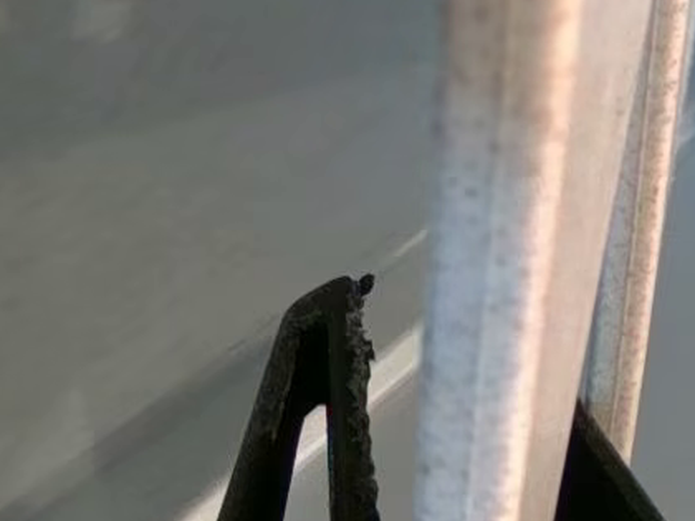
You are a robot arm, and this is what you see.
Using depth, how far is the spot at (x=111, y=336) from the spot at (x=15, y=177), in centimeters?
The spot at (x=111, y=336) and the spot at (x=15, y=177) sit about 7.0 cm from each other.
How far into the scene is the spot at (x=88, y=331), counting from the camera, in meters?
The distance from the camera to the spot at (x=88, y=331) is 0.336 m.
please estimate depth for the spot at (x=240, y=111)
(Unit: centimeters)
The range from the camera to the spot at (x=240, y=111) is 36.2 cm.
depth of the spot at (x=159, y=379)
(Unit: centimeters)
Measured from the camera, the spot at (x=159, y=379) is 37.0 cm away.
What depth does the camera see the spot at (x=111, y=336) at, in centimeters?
The depth of the spot at (x=111, y=336) is 34.5 cm.
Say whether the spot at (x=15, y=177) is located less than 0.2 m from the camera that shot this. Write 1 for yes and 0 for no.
0
